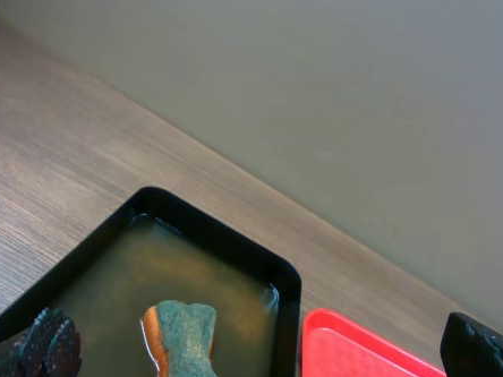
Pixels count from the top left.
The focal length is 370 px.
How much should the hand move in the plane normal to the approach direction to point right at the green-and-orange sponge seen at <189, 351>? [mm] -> 47 millimeters to the left, 128 millimeters down
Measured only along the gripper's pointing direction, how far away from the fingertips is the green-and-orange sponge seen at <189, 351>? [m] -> 0.110 meters
